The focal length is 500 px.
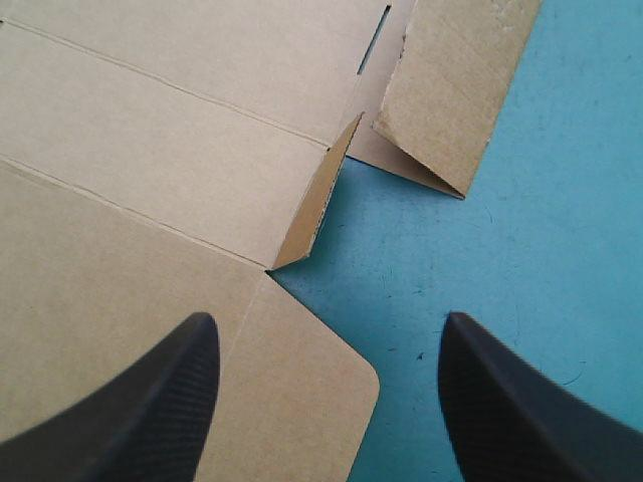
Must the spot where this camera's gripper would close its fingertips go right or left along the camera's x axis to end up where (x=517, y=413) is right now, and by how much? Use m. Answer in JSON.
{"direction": "right", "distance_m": 0.029}

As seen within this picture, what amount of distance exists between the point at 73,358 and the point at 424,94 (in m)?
0.28

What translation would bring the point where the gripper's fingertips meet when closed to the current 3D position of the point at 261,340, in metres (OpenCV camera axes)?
(-0.040, 0.049, 0.203)

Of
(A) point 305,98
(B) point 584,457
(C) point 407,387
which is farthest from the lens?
(A) point 305,98

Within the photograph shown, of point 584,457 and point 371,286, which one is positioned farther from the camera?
point 371,286

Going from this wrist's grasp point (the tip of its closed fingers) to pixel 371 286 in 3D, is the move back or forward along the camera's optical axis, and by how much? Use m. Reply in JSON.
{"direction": "forward", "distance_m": 0.210}

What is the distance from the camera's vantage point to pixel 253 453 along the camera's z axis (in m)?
0.31

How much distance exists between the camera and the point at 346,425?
312 millimetres

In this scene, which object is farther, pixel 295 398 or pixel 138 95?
pixel 138 95

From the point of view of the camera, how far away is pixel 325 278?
0.34 metres

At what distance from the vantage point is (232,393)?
0.32 metres

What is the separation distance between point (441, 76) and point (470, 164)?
65 millimetres

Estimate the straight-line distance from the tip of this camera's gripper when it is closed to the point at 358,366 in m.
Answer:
0.21

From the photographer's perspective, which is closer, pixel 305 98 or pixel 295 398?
pixel 295 398

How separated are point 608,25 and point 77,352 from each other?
436 millimetres

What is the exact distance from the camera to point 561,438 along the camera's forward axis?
0.228 ft

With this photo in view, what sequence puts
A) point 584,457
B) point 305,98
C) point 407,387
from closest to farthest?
point 584,457 < point 407,387 < point 305,98

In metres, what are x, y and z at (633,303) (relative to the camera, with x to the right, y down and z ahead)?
(0.201, 0.055, 0.322)

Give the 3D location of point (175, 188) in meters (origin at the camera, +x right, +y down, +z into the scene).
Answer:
(-0.103, -0.021, 0.352)

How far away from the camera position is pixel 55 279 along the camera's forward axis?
34.0 centimetres

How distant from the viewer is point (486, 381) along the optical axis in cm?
9.1

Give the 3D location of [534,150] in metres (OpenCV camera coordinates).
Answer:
(0.149, -0.047, 0.347)

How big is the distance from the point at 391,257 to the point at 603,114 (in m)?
0.18

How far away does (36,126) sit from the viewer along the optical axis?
0.37 meters

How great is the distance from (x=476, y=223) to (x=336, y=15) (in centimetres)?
18.9

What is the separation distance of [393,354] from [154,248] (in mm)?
176

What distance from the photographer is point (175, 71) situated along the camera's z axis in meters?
0.37
